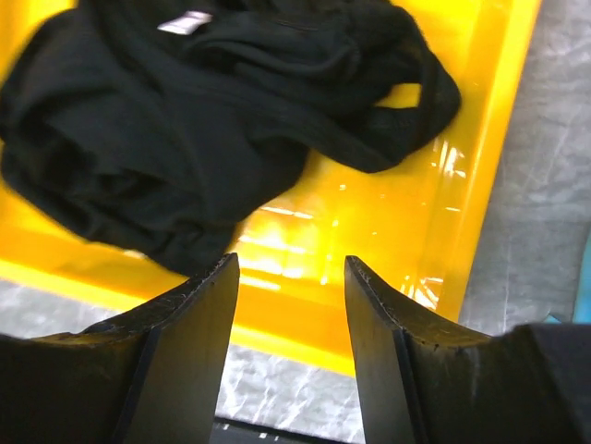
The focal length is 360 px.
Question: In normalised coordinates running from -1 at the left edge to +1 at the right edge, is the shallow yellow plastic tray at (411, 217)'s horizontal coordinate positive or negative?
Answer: Positive

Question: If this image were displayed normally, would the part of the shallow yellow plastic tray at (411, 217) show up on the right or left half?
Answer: Right

